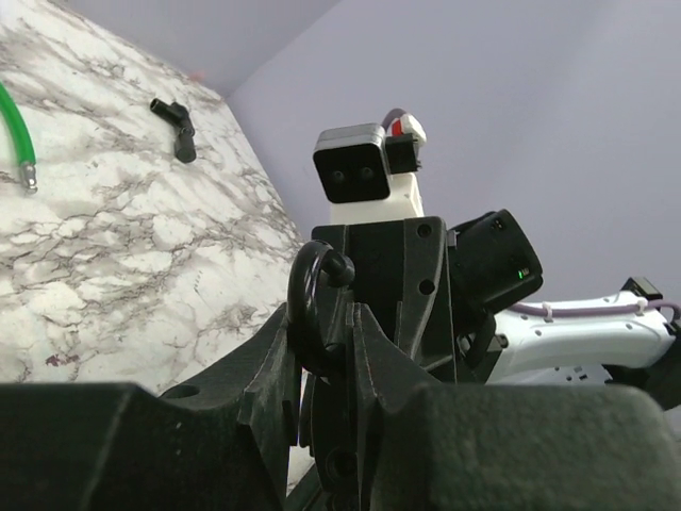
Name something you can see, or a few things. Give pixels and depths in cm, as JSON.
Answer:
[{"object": "curved shackle", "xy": [305, 299], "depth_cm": 11.7}]

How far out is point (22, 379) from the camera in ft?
0.933

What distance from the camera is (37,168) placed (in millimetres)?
390

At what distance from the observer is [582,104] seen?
725mm

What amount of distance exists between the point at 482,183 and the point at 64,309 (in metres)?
0.690

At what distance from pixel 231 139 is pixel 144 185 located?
1.189ft

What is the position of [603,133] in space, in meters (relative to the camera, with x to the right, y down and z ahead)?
(0.450, -0.220, 0.716)

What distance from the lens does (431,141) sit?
814 millimetres

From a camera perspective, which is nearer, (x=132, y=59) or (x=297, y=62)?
(x=132, y=59)

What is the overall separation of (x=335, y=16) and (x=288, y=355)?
942 millimetres

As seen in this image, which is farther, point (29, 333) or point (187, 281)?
point (187, 281)

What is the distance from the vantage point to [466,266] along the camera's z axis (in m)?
0.295

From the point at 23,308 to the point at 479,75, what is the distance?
2.573 ft

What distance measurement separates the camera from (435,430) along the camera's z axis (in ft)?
0.104

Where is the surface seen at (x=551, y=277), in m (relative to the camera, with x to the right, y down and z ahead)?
(0.375, 0.030, 0.751)

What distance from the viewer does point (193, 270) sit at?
0.509 metres

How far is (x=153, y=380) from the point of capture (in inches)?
14.73

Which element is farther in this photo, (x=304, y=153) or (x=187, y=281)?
(x=304, y=153)
